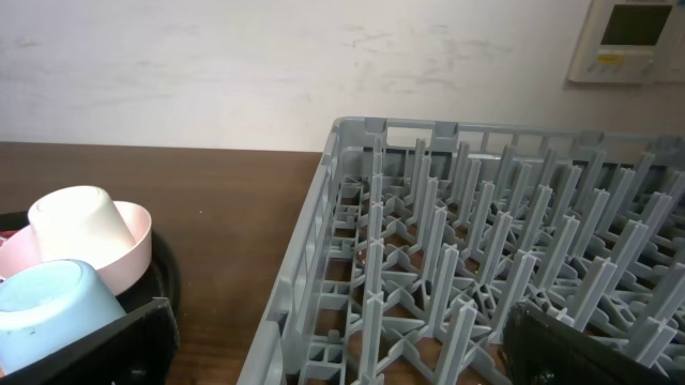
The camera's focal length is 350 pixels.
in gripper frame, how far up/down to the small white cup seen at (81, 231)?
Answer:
0.079 metres down.
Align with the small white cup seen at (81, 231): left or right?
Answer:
Left.
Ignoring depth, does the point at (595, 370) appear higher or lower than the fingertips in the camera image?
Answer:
Lower.
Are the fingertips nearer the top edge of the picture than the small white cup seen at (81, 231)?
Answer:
Nope.
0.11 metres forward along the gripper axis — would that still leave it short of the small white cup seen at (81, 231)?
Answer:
Yep.
